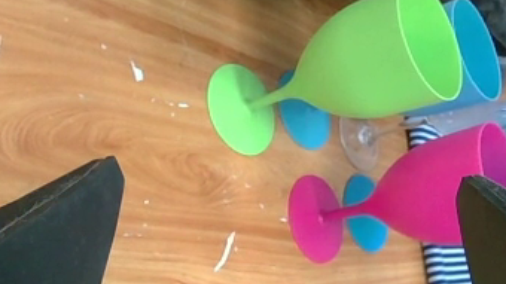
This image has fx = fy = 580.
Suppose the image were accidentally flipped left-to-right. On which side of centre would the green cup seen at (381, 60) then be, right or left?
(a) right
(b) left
b
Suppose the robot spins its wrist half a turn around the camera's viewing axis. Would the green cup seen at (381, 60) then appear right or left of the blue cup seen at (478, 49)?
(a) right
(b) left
a
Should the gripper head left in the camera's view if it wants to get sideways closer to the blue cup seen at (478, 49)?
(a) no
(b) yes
a
